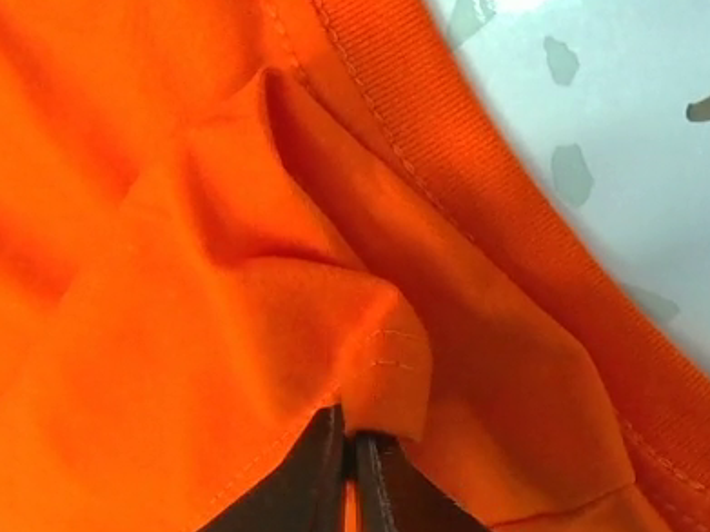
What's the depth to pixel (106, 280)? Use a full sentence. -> Along the camera's viewing axis, pixel (106, 280) is 6.6 inches out.
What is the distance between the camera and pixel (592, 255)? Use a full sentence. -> In camera coordinates, pixel (592, 255) has a depth of 5.4 inches.
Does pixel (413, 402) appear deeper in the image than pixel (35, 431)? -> no
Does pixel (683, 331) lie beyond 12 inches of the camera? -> no
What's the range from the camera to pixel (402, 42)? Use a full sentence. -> The estimated depth of pixel (402, 42) from the camera is 5.3 inches.
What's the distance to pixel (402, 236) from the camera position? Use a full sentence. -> In this image, the depth of pixel (402, 236) is roughly 5.5 inches.
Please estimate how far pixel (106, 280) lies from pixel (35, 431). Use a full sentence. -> The vector from pixel (106, 280) to pixel (35, 431) has a length of 2.1 inches.
